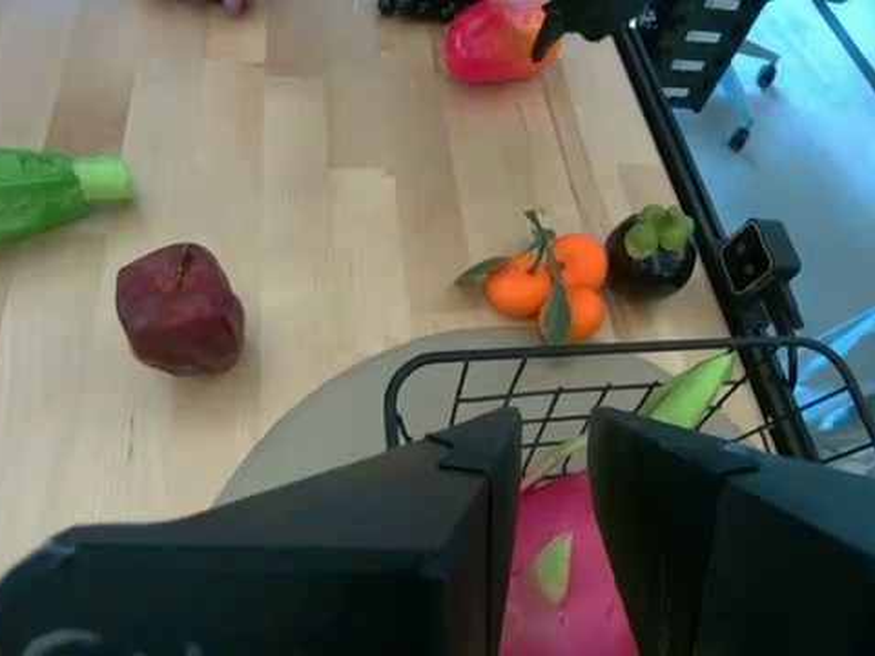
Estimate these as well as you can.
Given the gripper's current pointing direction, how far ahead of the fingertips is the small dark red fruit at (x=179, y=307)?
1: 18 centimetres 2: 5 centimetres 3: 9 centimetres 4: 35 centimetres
1: 18 centimetres
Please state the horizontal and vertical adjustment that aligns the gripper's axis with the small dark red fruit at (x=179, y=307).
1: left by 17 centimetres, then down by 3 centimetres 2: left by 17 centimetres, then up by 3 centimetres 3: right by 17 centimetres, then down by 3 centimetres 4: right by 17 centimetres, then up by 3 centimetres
1: left by 17 centimetres, then down by 3 centimetres
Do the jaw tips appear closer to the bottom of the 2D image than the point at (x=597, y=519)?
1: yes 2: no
2: no
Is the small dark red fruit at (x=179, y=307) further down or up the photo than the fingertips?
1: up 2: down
1: up
